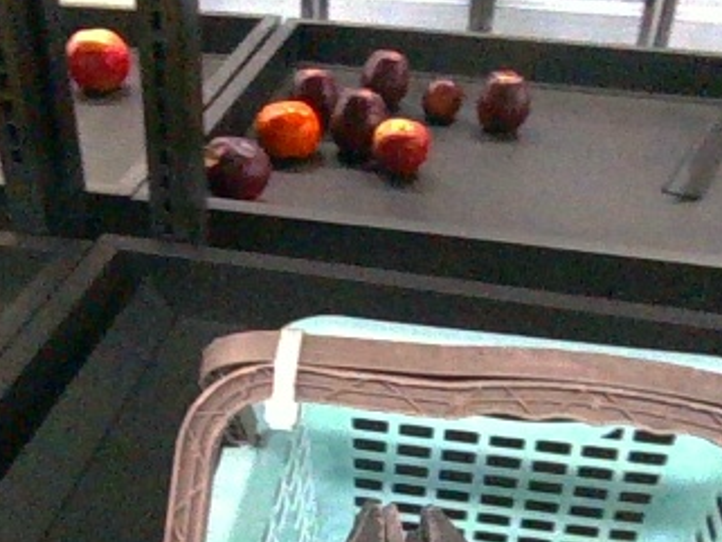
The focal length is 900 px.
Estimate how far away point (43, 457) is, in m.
0.695
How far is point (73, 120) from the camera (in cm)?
89.1
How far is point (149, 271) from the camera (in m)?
0.860
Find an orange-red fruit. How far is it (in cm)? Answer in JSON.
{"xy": [401, 140], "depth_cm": 112.5}
